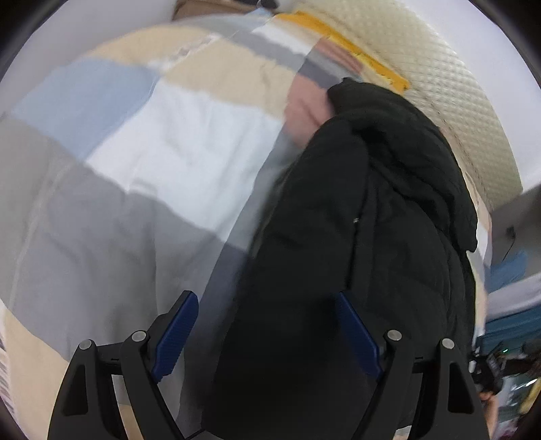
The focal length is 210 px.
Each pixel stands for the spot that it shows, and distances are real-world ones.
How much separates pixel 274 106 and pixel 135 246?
25.1cm

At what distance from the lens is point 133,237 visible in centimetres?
13.8

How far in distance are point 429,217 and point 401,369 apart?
323 millimetres

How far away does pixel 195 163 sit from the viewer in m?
0.182

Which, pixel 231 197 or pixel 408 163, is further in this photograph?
pixel 408 163

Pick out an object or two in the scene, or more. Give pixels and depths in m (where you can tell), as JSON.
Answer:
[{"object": "bed", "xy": [112, 176], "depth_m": 0.144}, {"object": "headboard", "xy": [450, 95]}]

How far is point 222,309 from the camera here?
0.144 m

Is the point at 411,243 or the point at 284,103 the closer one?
the point at 411,243

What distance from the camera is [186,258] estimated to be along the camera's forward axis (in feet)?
0.478

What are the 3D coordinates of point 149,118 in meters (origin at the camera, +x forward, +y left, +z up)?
(0.175, 0.132, 0.131)

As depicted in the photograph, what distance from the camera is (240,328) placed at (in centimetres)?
11.2

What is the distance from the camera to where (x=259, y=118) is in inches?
9.01

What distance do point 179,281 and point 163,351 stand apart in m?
0.078

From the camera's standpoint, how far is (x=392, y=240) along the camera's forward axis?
0.202 metres

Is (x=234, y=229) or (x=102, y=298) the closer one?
(x=102, y=298)

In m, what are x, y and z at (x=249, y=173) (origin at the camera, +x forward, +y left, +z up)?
(0.196, 0.019, 0.061)

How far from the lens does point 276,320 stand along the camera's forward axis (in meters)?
0.111

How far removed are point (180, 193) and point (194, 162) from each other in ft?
0.125
